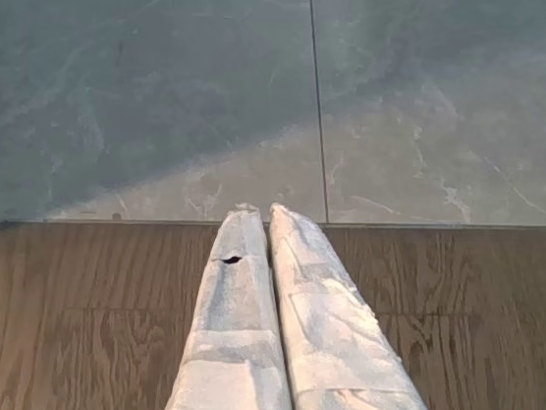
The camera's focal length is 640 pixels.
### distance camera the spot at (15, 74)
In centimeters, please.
That's 102.4 cm.

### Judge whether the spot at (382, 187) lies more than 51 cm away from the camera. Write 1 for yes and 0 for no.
1

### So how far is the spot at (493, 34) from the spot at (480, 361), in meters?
Looks like 0.595 m.

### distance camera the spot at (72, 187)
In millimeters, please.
The camera is 897 mm from the spot at (72, 187).

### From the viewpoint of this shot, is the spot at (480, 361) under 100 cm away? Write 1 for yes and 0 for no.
1

